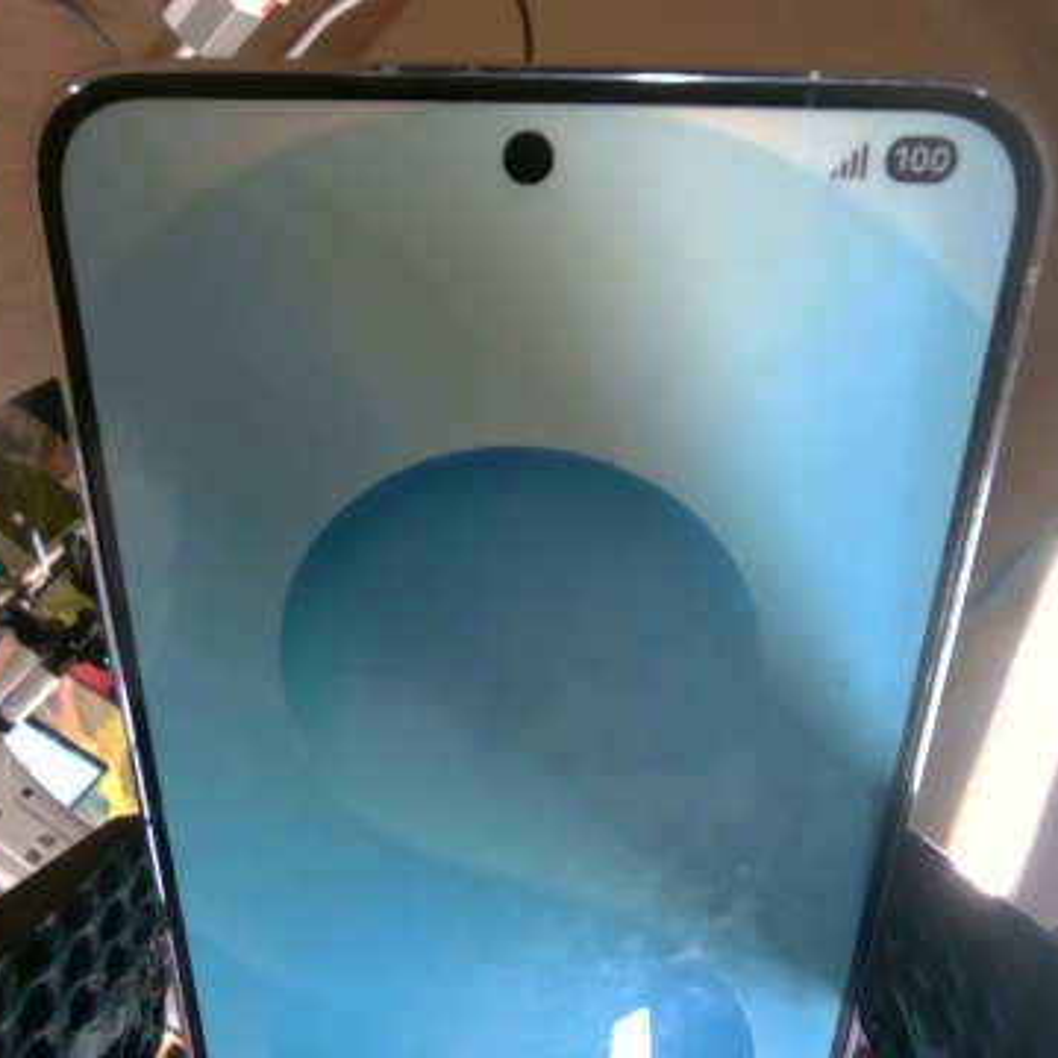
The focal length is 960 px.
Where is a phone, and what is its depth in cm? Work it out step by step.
Pixel: (536, 339)
Edge pixels: (98, 564), (965, 564)
Size in pixels = 965 - 98 = 867 px
True size ≈ 7.1 cm
Depth = focal length · true size / size in pixels = 960 · 7.1 / 867 = 7.9 cm
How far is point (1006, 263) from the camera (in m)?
0.07
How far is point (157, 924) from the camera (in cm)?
9.0
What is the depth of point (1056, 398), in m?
0.87
